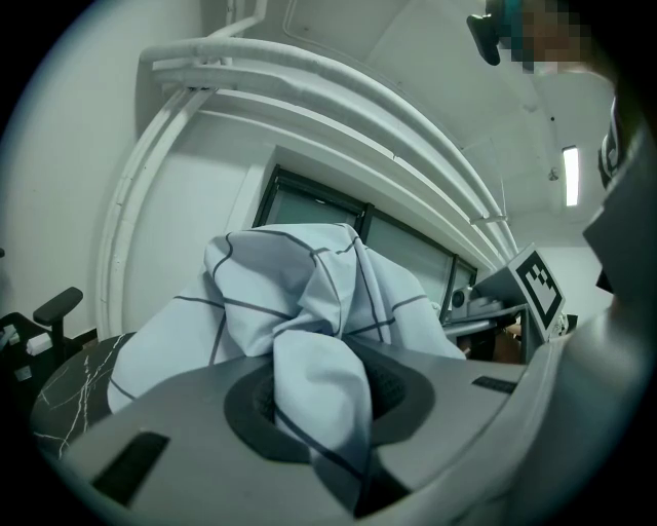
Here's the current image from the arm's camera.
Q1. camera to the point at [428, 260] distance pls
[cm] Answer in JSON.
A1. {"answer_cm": 176.5}

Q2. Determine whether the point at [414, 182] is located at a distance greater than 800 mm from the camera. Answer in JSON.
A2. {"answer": true}

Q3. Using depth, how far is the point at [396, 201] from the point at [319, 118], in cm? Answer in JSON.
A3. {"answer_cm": 86.1}

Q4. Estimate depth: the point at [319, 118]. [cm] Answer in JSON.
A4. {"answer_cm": 80.3}

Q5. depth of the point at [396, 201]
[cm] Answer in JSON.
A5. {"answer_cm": 119.2}

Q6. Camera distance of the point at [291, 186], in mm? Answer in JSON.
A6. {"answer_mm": 1161}

